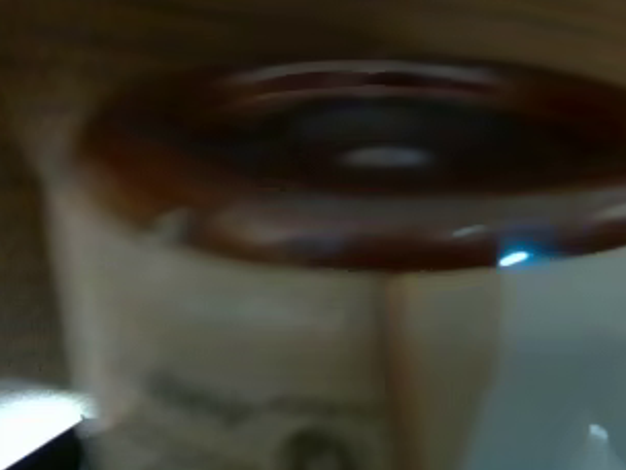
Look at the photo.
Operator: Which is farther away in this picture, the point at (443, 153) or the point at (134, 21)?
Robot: point at (443, 153)
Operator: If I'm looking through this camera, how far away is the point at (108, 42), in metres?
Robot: 0.092
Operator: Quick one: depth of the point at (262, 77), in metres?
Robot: 0.099
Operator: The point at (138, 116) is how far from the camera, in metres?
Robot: 0.096
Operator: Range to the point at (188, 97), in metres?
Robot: 0.097
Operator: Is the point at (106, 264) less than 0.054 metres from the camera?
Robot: nope
